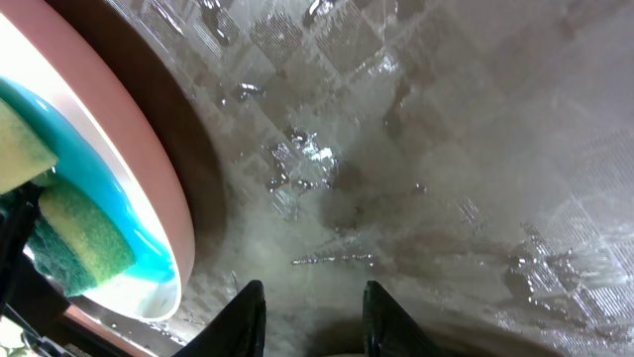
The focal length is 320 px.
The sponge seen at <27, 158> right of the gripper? nope
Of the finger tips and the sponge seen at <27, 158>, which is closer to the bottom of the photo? the finger tips
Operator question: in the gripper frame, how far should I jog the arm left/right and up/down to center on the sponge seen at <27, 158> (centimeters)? left: 12.2 cm, up: 2.2 cm
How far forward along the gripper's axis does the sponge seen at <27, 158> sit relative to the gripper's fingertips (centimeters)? 5.4 cm
